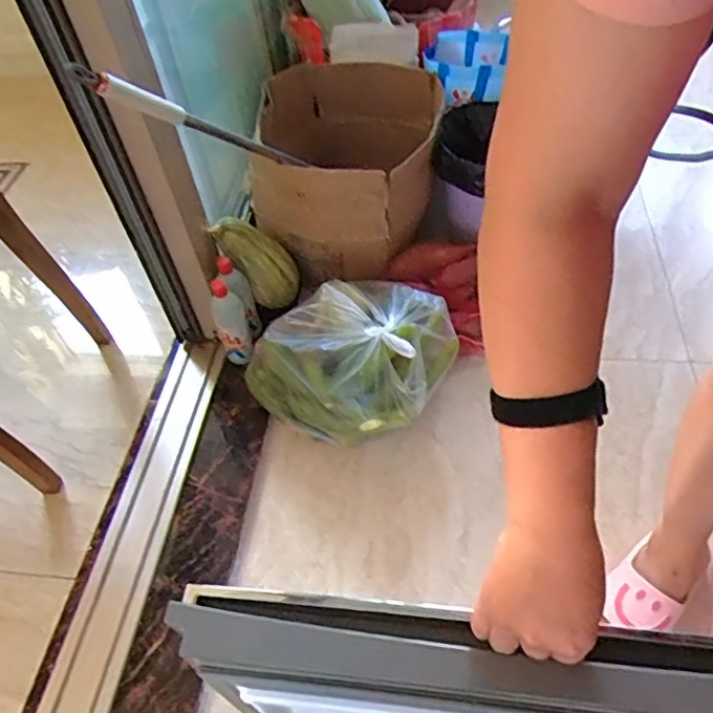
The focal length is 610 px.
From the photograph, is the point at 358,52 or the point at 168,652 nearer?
the point at 168,652

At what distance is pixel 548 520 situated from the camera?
15.87 inches

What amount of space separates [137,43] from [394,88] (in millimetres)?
804

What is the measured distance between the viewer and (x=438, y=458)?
106.9cm

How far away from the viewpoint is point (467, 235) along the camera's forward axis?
3.920ft

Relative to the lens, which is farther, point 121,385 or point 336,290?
point 121,385

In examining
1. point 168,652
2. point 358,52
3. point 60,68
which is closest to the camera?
point 60,68

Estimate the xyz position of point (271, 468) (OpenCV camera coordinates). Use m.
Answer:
(-0.147, 0.192, 1.051)

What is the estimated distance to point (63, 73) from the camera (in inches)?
28.27

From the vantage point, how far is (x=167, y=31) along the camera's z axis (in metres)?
1.064

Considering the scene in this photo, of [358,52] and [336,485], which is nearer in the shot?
[336,485]

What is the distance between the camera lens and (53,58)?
719 millimetres

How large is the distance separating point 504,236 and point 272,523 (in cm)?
75.9

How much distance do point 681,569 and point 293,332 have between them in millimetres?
686

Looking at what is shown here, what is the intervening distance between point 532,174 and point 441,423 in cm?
80.2

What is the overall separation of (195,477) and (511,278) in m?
0.847

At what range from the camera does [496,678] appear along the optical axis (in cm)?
44.6

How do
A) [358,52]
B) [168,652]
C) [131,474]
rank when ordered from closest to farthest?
[168,652], [131,474], [358,52]

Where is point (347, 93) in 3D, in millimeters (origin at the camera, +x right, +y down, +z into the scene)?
(-21, -614, 1431)

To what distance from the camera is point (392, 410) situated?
1004 mm

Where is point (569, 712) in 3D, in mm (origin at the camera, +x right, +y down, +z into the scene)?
(154, 257, 441)

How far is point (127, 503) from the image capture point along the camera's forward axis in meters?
1.021

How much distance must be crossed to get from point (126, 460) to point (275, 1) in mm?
1031
